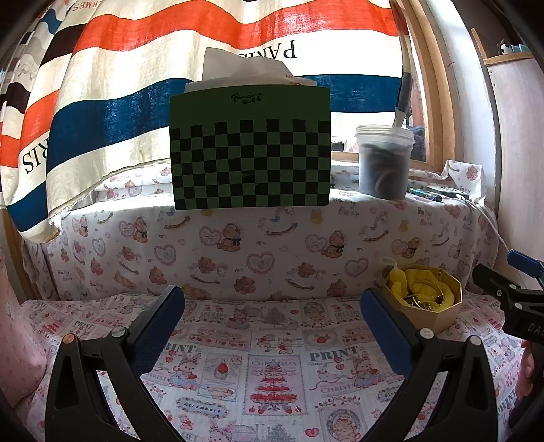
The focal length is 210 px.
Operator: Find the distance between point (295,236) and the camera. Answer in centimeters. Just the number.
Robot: 25.5
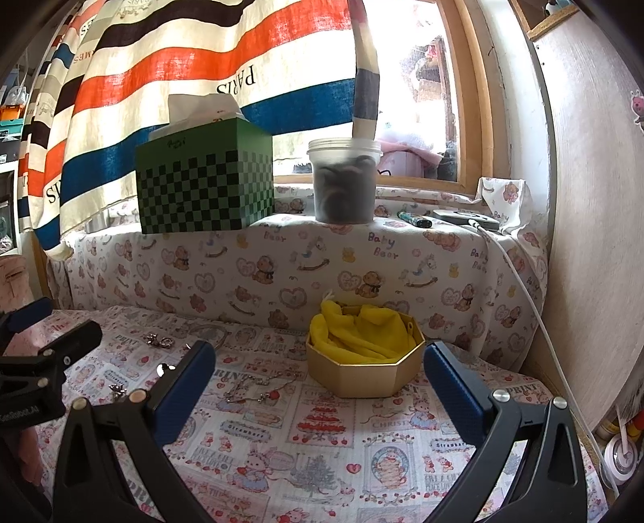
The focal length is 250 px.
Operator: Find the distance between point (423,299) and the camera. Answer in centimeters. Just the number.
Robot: 28.7
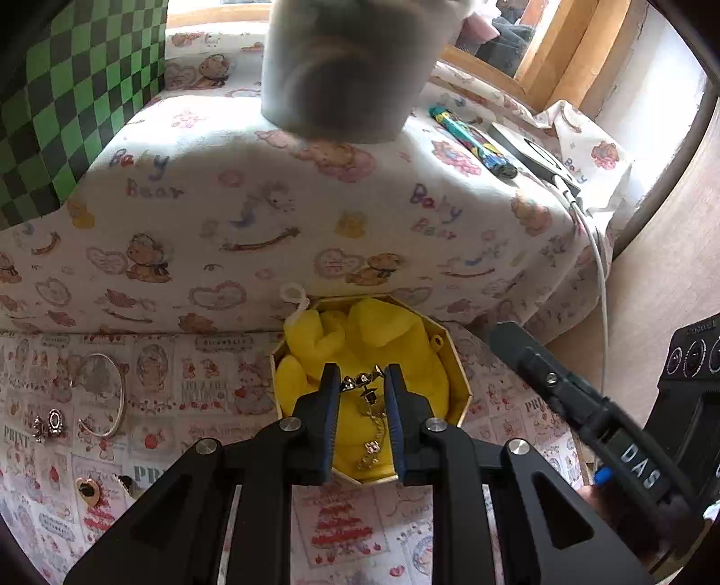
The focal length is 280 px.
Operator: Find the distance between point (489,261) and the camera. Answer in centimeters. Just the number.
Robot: 16.5
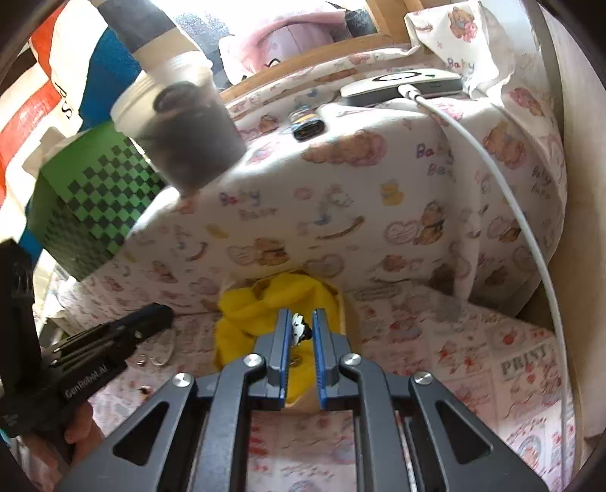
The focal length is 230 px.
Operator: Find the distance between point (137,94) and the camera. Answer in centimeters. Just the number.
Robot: 10.1
